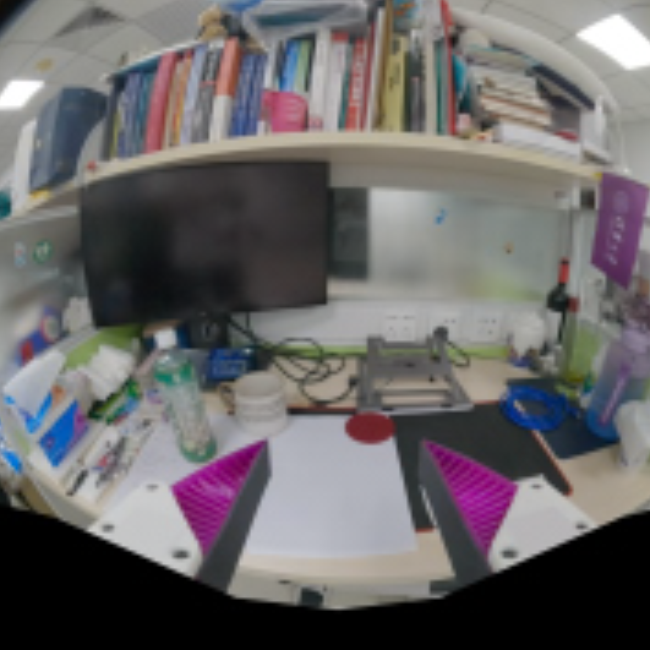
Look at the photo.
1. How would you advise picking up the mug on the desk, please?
Grip it gently and keep it upright.
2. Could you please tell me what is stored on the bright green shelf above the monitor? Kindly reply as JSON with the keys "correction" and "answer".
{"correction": "The shelf is a pale cream or light wood colour, not bright green.", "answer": "It mainly holds books."}
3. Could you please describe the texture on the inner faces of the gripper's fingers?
The inner faces are magenta with a series of raised parallel ridges.
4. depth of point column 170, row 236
approx. 58.5 cm
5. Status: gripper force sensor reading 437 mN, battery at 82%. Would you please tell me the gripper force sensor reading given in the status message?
The gripper force sensor reading is 437 mN.
